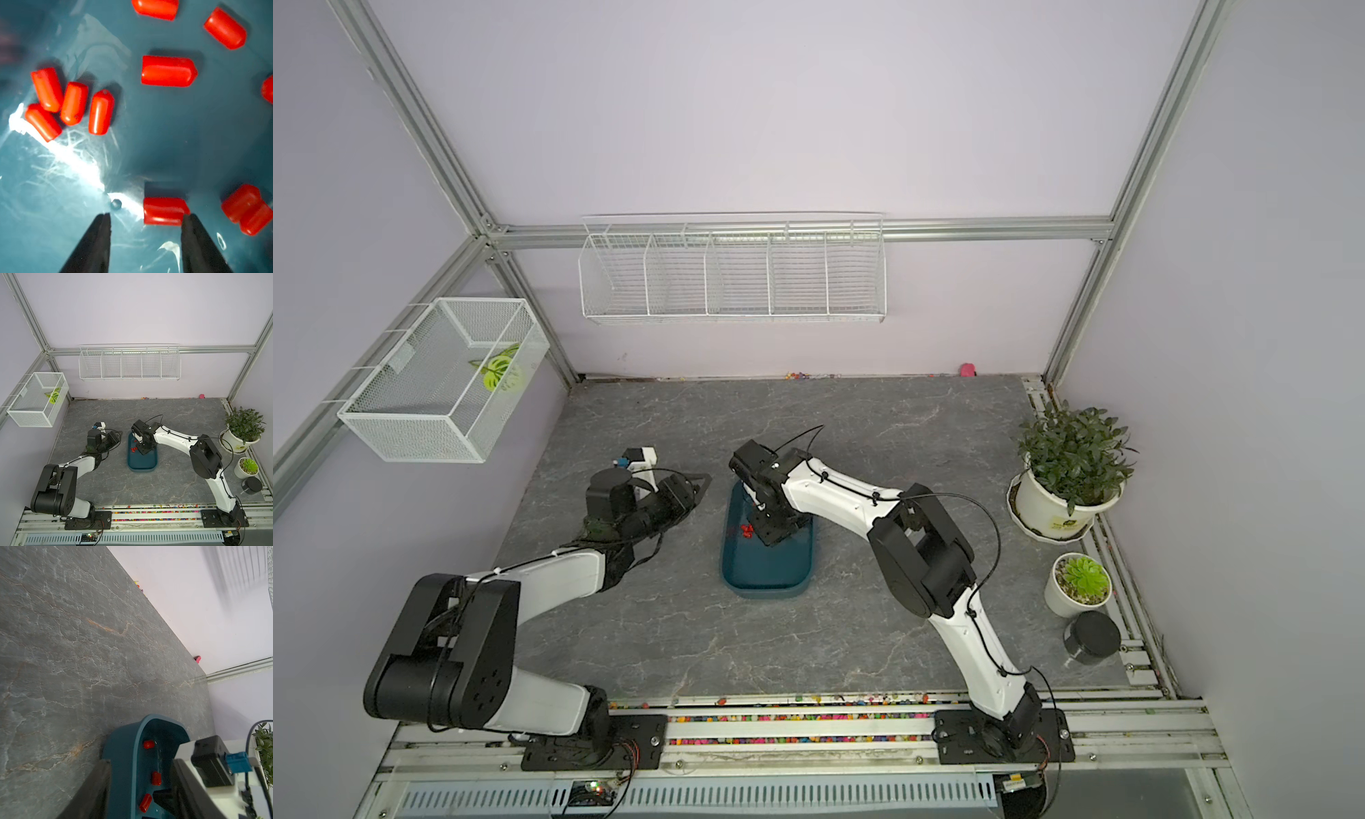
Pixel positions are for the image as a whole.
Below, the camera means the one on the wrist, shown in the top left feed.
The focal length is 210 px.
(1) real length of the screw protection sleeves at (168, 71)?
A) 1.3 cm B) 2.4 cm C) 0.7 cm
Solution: B
